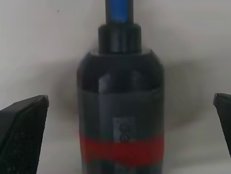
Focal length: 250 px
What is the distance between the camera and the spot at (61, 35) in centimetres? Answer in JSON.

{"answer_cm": 10.5}

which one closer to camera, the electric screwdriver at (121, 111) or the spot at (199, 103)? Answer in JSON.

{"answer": "electric screwdriver at (121, 111)"}

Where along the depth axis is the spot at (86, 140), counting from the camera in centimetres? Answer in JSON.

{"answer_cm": 9.9}

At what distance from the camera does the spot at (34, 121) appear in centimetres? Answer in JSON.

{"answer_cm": 8.7}

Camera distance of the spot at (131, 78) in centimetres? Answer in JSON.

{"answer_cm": 9.0}

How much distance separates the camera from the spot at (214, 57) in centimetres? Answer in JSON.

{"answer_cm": 10.8}

